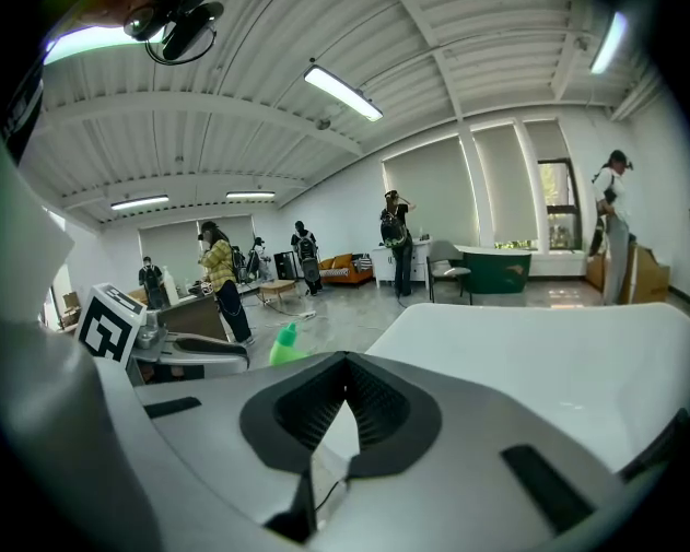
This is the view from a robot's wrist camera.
From the camera's viewpoint, the farther of the point at (x=430, y=250) and the bottle @ (x=285, y=343) is the point at (x=430, y=250).
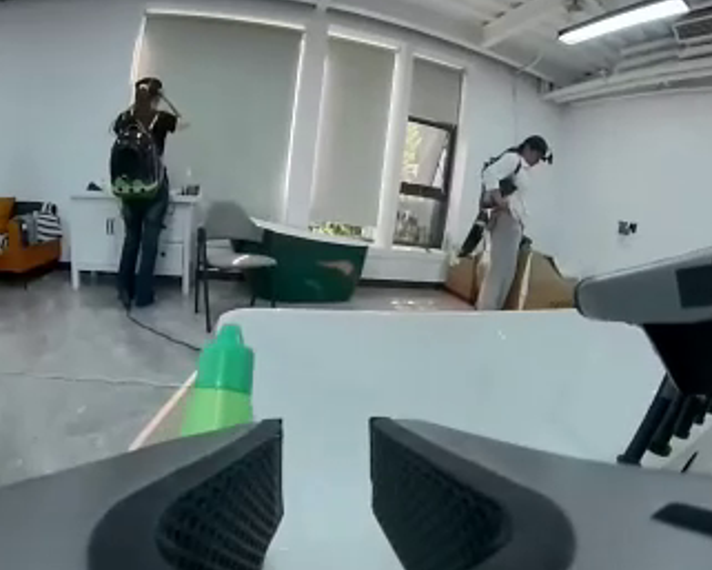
From the camera's viewpoint, the farther of the bottle @ (x=220, y=382) and the point at (x=165, y=21) is the point at (x=165, y=21).
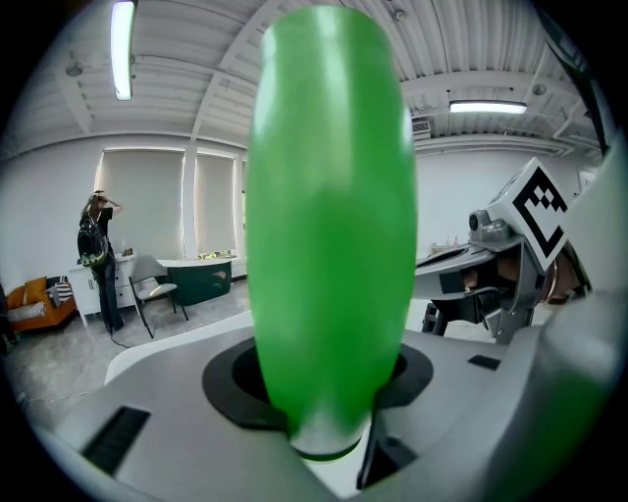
From the camera's viewpoint, the farther of the point at (x=338, y=275) and the point at (x=217, y=249) is the point at (x=217, y=249).
